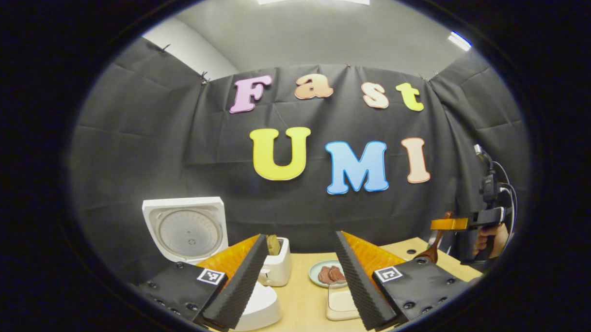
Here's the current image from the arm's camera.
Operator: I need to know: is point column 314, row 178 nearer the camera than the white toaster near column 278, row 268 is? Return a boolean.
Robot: False
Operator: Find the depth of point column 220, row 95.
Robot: 958 mm.
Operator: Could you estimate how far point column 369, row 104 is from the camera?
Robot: 807 mm.
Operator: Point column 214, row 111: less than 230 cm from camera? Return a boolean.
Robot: True
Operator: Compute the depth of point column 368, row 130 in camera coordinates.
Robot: 808 mm.
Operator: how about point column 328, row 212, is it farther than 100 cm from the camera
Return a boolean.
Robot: False
